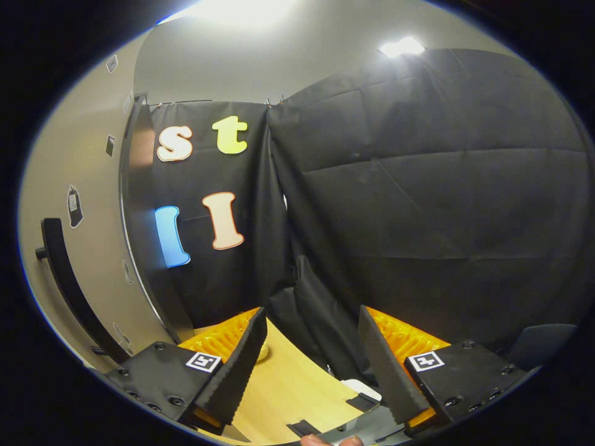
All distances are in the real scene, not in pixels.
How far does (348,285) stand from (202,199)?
0.74 m

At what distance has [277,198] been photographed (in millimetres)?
934

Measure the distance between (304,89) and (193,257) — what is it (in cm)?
102.2

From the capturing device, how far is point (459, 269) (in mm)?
415

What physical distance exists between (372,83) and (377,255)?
2.364ft

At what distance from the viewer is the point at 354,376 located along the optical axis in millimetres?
765

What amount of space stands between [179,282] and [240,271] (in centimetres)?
30.8

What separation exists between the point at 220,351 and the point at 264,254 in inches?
35.10

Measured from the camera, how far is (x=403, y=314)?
543mm

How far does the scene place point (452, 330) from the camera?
41.2 centimetres

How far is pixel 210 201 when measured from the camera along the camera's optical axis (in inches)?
32.67

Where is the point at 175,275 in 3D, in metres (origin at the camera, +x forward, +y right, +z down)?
(0.720, -0.530, 0.252)

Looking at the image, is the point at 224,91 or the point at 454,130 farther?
the point at 224,91

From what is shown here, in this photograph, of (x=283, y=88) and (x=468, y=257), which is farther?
(x=283, y=88)

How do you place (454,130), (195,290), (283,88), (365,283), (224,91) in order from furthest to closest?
(283,88) > (224,91) > (195,290) > (365,283) > (454,130)

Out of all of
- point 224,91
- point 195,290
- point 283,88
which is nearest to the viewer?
point 195,290

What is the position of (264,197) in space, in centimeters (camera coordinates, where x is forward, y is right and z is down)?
(95.7, -16.2, -14.2)

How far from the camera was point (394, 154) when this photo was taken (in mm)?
535

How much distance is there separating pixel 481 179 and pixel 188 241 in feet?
3.50

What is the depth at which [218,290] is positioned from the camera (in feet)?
2.74

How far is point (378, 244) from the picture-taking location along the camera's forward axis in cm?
60.1

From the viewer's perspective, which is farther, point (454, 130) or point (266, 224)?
point (266, 224)

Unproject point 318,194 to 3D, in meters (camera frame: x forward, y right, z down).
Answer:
(0.747, 0.080, -0.124)
